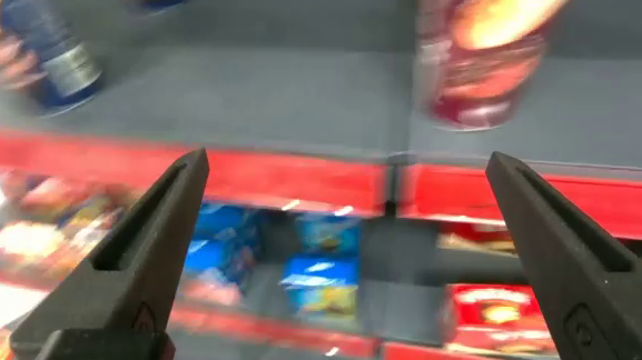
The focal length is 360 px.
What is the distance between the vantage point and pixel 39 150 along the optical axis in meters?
0.322

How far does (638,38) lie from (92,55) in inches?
21.01

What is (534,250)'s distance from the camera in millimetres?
97

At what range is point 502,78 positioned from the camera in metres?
0.226

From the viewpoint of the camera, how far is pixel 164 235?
0.089 m

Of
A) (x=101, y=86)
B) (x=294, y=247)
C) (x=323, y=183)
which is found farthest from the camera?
(x=294, y=247)

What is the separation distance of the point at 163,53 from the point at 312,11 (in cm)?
16.9

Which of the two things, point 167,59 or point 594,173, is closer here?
point 594,173

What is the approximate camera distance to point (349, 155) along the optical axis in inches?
10.51

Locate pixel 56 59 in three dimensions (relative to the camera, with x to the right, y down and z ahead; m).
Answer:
(-0.216, -0.099, 0.294)

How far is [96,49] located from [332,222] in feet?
1.230

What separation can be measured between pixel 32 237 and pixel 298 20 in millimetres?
618

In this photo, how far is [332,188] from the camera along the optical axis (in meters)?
0.270

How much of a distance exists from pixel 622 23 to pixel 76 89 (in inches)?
19.48

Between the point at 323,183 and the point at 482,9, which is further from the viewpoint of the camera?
the point at 323,183

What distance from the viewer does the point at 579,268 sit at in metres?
0.079

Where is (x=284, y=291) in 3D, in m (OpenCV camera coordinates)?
(-0.061, 0.185, 0.606)

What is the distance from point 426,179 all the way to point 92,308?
22.0 cm

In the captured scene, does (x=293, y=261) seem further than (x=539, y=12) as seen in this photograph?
Yes

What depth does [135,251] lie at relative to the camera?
0.084 m

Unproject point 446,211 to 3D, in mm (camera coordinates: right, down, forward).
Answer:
(89, 22, 258)

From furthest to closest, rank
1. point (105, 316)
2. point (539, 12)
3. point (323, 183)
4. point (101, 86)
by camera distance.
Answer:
1. point (101, 86)
2. point (323, 183)
3. point (539, 12)
4. point (105, 316)

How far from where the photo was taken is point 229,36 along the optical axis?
15.31 inches
